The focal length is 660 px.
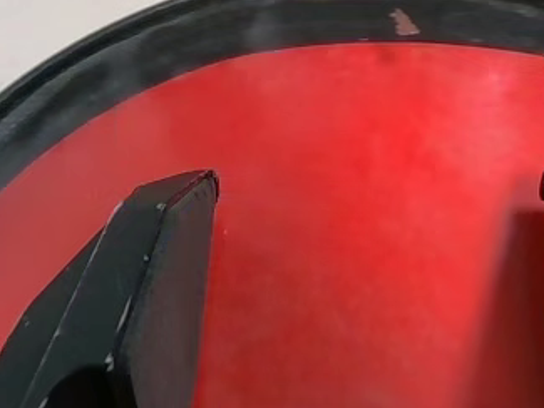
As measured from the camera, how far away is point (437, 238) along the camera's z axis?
0.108m

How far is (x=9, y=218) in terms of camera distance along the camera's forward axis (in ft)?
0.397

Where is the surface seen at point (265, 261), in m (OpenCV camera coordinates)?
(-0.001, 0.009, 0.110)

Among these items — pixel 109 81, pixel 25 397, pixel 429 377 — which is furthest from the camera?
pixel 109 81

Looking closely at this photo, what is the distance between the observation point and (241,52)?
0.136 meters

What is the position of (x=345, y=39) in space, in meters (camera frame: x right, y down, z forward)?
(0.015, -0.034, 0.134)

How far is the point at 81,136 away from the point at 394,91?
0.200 feet

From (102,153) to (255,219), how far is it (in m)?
0.034

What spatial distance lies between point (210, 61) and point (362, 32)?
0.105ft

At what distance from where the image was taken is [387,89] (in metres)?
0.127

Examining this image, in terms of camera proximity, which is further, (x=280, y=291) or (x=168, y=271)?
(x=280, y=291)

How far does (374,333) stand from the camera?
4.02 inches

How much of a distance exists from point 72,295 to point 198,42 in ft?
0.262

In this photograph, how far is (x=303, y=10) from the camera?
137mm

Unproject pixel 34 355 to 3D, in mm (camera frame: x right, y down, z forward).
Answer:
(-22, 14, 66)

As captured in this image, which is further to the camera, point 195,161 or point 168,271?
point 195,161

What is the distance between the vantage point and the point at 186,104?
0.131m

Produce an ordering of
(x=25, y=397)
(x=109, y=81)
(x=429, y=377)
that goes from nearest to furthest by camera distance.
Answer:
(x=25, y=397) < (x=429, y=377) < (x=109, y=81)

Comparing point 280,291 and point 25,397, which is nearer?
point 25,397

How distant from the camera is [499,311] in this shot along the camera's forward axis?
10.0 centimetres

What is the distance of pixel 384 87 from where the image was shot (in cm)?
12.7

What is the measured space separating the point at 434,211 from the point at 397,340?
0.023 meters

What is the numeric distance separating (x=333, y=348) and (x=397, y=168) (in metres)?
0.034
